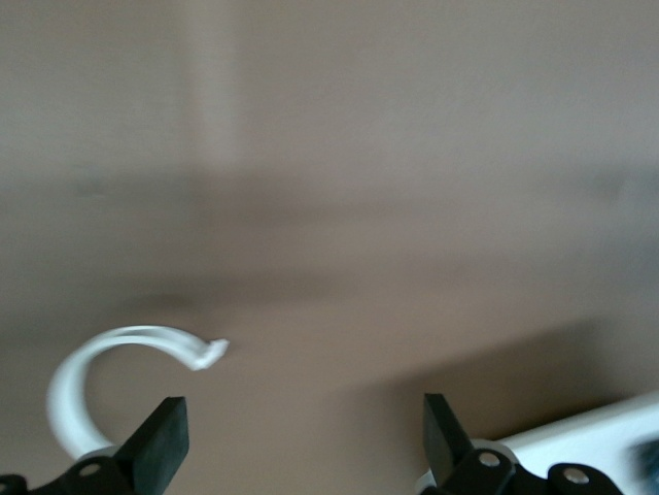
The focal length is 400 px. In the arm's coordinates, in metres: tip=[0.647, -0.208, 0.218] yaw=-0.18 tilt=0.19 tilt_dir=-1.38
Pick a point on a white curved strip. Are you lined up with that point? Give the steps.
White curved strip: at (72, 425)
Where the gripper would land: (305, 255)
Gap right in the picture ~ -0.244 m
Gap up in the picture ~ -0.171 m
Picture right, in the arm's axes = (cos(yaw), sin(yaw)) = (cos(-0.18), sin(-0.18)) = (0.984, -0.179)
Picture up, in the arm's axes = (-sin(yaw), cos(yaw)) = (0.179, 0.984)
Move = gap right * picture right + gap up * picture up = -0.244 * (0.984, -0.179) + (-0.171) * (0.179, 0.984) = (-0.271, -0.125) m
Goal = tip + move = (0.647, -0.208) + (-0.271, -0.125) = (0.376, -0.333) m
Distance to move = sqrt((-0.271)**2 + (-0.125)**2) = 0.298 m
Lined up (within 0.02 m)? 0.298 >= 0.02, so no
